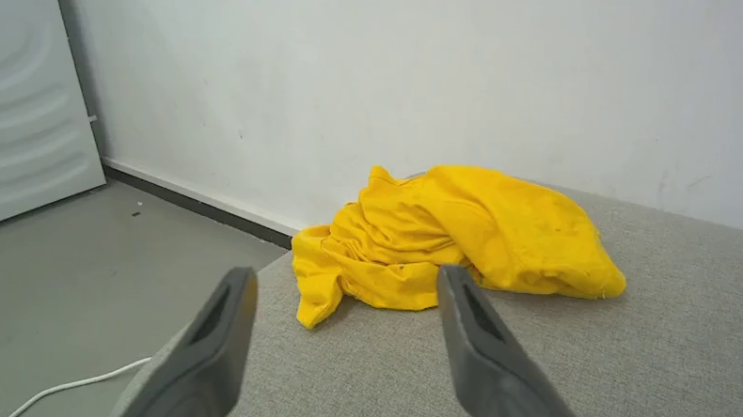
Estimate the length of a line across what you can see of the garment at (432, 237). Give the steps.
True size ≈ 24.5 cm
Endpoints: (293, 252), (591, 221)
Size in pixels = sqrt((591 - 293)^2 + (252 - 221)^2) = 300 px
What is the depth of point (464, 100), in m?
0.74
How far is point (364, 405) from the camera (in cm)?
28.4
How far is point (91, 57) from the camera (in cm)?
134.8
